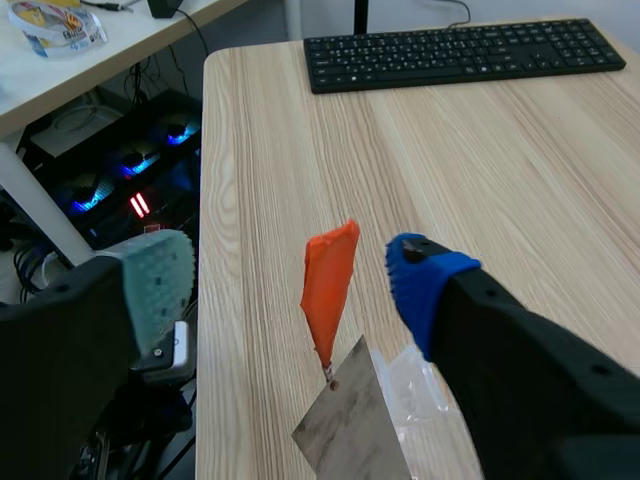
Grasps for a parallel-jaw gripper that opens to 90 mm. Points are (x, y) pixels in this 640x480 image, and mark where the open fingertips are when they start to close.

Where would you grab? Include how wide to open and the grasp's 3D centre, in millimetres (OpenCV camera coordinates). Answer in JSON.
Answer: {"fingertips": [[283, 283], [377, 325]], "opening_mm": 33, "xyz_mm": [1, 20, 120]}

